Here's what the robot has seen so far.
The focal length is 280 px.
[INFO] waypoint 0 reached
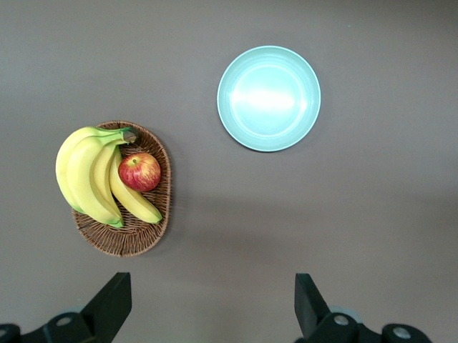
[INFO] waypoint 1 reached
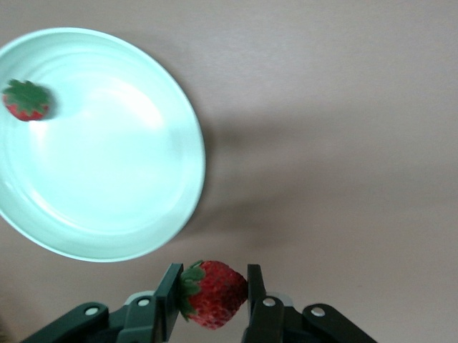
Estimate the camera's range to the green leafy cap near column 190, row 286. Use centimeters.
13.7
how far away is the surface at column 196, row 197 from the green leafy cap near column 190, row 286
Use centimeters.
10.7
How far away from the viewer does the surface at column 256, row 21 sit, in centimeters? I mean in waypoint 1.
22.5
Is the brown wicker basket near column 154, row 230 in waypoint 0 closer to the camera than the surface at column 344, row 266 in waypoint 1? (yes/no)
No.
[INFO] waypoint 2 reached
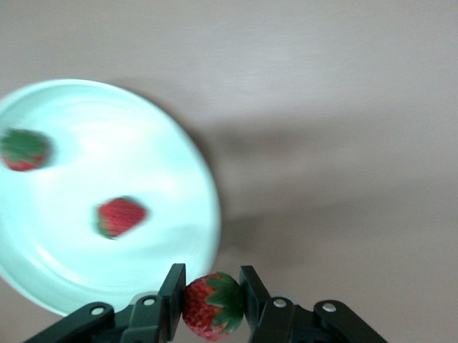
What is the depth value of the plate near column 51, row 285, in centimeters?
23.9
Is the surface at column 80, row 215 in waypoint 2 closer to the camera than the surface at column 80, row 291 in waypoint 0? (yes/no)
Yes.
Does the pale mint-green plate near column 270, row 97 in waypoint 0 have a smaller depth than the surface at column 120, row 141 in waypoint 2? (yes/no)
No.
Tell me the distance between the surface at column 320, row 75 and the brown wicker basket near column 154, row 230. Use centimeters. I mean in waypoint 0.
46.0
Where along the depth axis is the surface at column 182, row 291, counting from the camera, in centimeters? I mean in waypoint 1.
13.9
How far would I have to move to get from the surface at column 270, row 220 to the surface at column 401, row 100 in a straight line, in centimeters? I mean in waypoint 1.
15.8
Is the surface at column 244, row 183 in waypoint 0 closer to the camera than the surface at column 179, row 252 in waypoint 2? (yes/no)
No.
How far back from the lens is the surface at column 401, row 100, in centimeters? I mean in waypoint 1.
23.8
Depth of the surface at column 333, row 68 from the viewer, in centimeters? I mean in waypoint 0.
54.0
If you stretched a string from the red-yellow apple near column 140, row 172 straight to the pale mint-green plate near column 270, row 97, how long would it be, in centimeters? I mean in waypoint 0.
28.9
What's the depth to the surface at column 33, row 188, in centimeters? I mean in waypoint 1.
25.6
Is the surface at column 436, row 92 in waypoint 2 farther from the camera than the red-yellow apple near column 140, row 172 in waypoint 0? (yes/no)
No.
